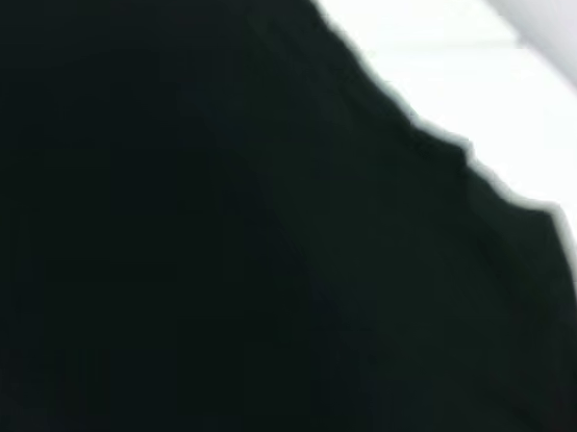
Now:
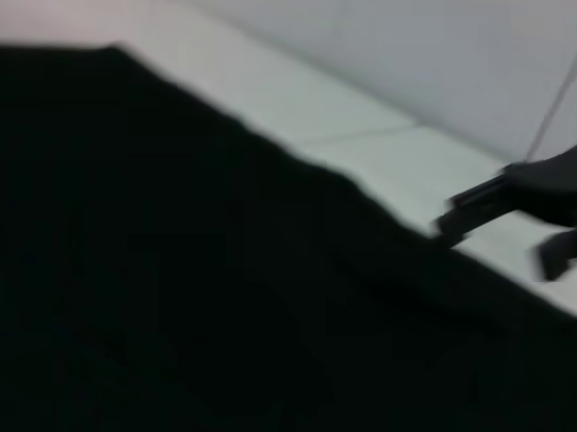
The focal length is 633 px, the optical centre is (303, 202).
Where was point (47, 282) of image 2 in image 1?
[22, 212]
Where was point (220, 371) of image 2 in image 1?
[217, 389]
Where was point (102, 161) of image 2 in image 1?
[139, 24]
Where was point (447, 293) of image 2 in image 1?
[518, 297]
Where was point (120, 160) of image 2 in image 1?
[162, 26]
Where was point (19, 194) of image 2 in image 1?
[19, 59]
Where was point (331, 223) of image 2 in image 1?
[401, 167]
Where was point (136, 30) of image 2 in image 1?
out of view
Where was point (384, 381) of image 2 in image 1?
[418, 428]
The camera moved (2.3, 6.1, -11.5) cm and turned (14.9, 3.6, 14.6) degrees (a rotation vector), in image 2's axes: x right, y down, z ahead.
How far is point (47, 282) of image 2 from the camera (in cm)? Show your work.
In image 1: (22, 212)
Lens distortion: small
Without the rotation = (22, 212) rotated by (-14.9, -3.6, -14.6) degrees = (-9, 466)
Shift in y = 466 − 282 = 184 px
Pixels from centre = 466 − 202 = 264 px
Depth = (focal length × move down − pixels from centre × move ahead) ÷ shift = (633 × 6.1 − 264 × (-11.5)) ÷ 184 = (3861.3 − (-3036)) ÷ 184 = 6897.3 ÷ 184 = 37.5 cm
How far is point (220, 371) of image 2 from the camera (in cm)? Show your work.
In image 1: (217, 389)
Lens distortion: small
Without the rotation = (217, 389) rotated by (-14.9, -3.6, -14.6) degrees = (243, 613)
Shift in y = 613 − 371 = 242 px
Pixels from centre = 613 − 202 = 411 px
Depth = (focal length × move down − pixels from centre × move ahead) ÷ shift = (633 × 6.1 − 411 × (-11.5)) ÷ 242 = (3861.3 − (-4726.5)) ÷ 242 = 8587.8 ÷ 242 = 35.5 cm
